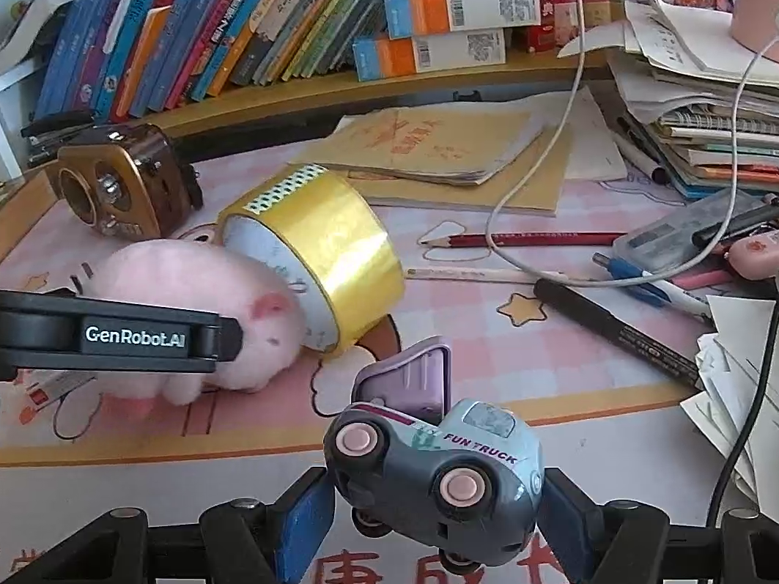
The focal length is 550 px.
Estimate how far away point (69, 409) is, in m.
0.27
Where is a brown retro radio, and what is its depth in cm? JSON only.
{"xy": [124, 181], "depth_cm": 34.8}
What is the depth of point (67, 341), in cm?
12.0
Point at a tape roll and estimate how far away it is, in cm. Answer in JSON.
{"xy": [303, 220], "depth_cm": 22.1}
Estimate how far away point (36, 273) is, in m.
0.40
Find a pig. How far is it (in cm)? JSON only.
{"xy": [181, 273], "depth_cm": 21.8}
